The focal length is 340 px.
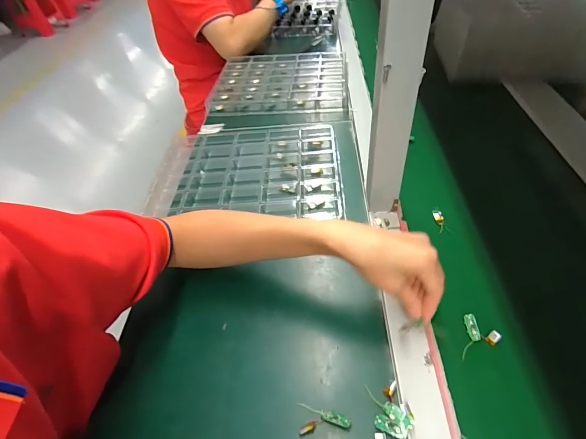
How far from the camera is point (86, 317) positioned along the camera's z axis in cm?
28.5

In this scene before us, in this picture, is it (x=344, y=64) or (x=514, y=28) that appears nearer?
(x=514, y=28)

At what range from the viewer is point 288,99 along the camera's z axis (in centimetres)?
69.6

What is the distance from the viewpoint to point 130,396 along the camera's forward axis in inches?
13.64

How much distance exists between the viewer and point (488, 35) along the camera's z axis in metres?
0.622

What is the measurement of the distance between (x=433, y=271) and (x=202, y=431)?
261 millimetres

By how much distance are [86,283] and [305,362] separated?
0.701 feet

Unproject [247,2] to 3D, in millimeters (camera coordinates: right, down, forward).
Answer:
(-145, -718, 1134)

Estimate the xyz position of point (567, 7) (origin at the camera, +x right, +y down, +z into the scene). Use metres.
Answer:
(0.489, -0.378, 0.567)

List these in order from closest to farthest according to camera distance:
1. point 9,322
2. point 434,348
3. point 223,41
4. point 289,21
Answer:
point 9,322 → point 434,348 → point 223,41 → point 289,21

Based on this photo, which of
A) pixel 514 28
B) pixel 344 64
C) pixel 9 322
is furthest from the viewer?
pixel 344 64

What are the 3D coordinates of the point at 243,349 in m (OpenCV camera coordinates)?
(-0.052, 0.140, 0.372)

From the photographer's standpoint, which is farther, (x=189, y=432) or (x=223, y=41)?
(x=223, y=41)

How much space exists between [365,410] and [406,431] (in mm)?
40

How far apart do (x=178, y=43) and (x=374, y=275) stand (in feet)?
3.061

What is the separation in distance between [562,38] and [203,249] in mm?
750

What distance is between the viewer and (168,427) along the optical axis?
325mm

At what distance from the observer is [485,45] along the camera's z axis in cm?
63.8

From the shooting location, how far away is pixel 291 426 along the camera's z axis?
12.38 inches

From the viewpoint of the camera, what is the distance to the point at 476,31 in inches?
24.62

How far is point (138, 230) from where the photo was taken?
344 mm

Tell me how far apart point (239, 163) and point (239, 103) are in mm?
188

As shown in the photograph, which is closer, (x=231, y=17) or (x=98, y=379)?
(x=98, y=379)
